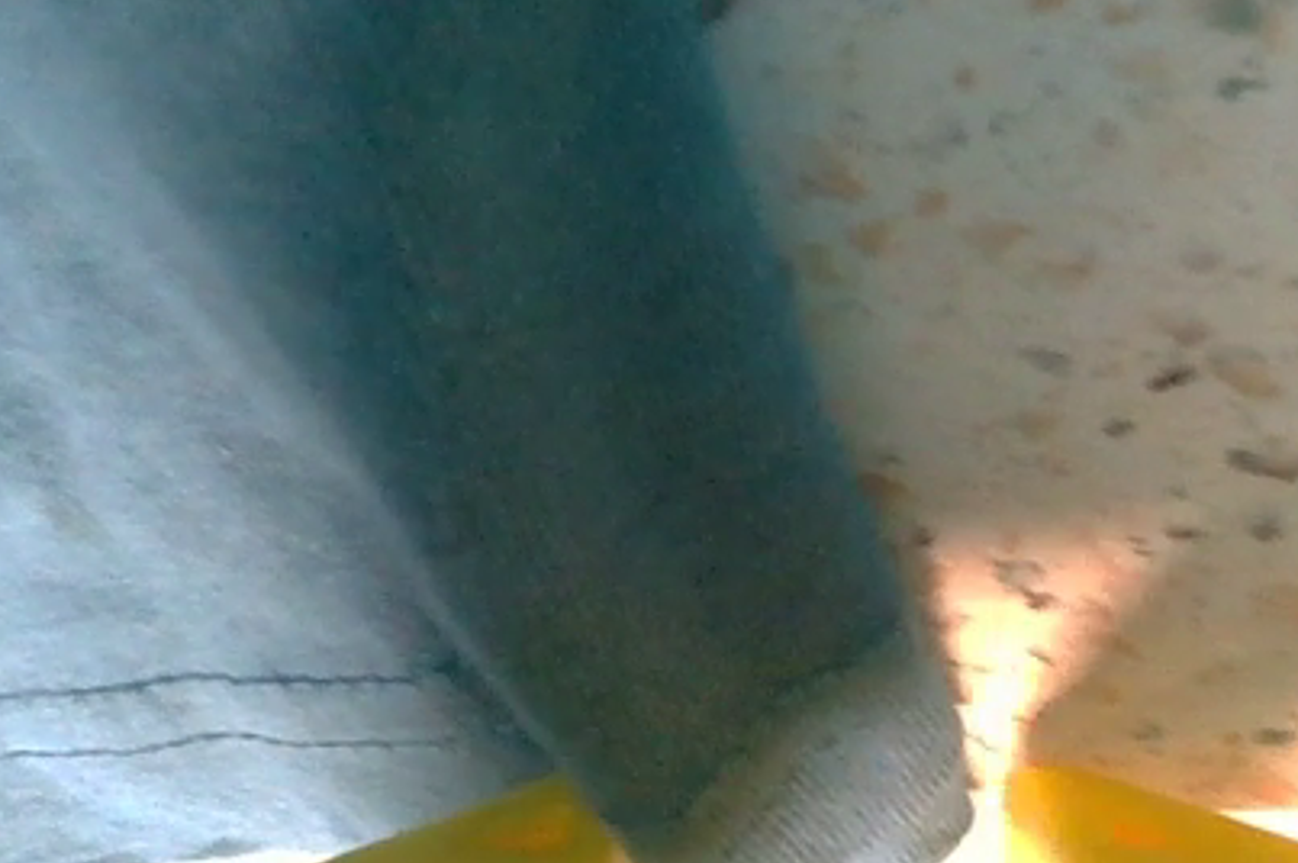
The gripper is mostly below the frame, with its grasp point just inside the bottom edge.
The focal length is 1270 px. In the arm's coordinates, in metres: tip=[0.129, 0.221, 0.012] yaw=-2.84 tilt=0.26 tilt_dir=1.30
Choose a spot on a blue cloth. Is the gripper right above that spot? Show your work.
Blue cloth: pixel (307, 445)
Going straight down, the gripper lands at: (828, 828)
Gap right in the image ≈ -0.029 m
Gap up in the image ≈ 0.037 m
Image right, in the arm's axes = (cos(yaw), sin(yaw)) = (cos(-2.84), sin(-2.84)) = (-0.955, -0.297)
Image up, in the arm's axes = (-sin(yaw), cos(yaw)) = (0.297, -0.955)
Move = gap right × image right + gap up × image up = -0.029 × (-0.955, -0.297) + 0.037 × (0.297, -0.955) = (0.039, -0.027) m
Goal = tip + move = (0.129, 0.221) + (0.039, -0.027) = (0.168, 0.194) m
Length of the move = √(0.039² + (-0.027)²) = 0.047 m
Lined up (within 0.02 m)? 0.047 ≥ 0.02, so no
